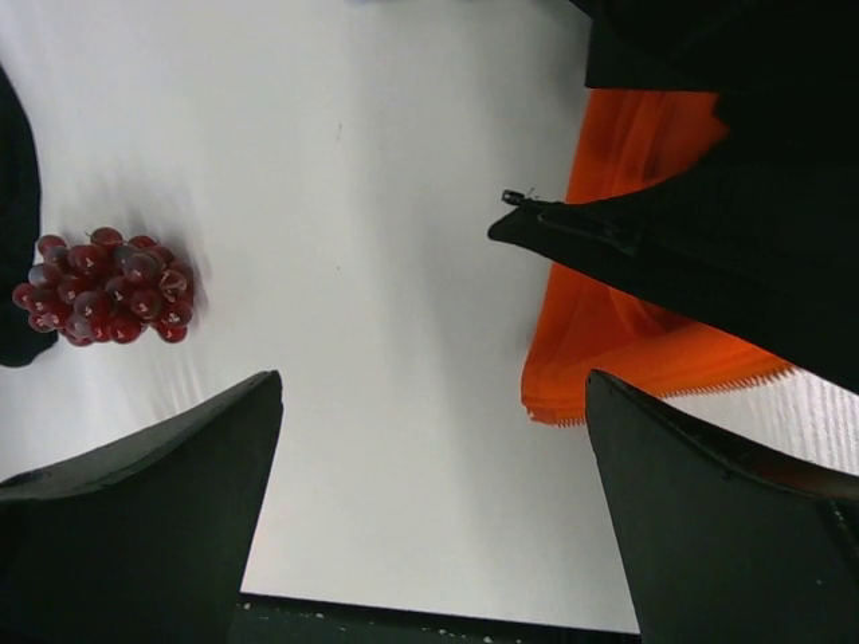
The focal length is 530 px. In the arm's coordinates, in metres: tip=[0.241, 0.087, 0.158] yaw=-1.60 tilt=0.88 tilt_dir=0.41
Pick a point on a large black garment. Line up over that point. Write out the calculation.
Large black garment: pixel (749, 281)
Spot straight below the gripper: (557, 330)
Error right in the image ≈ 0.081 m
Error up in the image ≈ 0.027 m
Image right, in the arm's axes = (cos(yaw), sin(yaw)) = (cos(-1.60), sin(-1.60)) = (-0.029, -1.000)
Image up, in the arm's axes = (-sin(yaw), cos(yaw)) = (1.000, -0.029)
Move = error right × image right + error up × image up = 0.081 × (-0.029, -1.000) + 0.027 × (1.000, -0.029) = (0.025, -0.082) m
New position = tip + move = (0.241, 0.087) + (0.025, -0.082) = (0.266, 0.005) m
Distance to move = √(0.025² + (-0.082)²) = 0.086 m
Already lined up (within 0.02 m)? 0.086 ≥ 0.02, so no
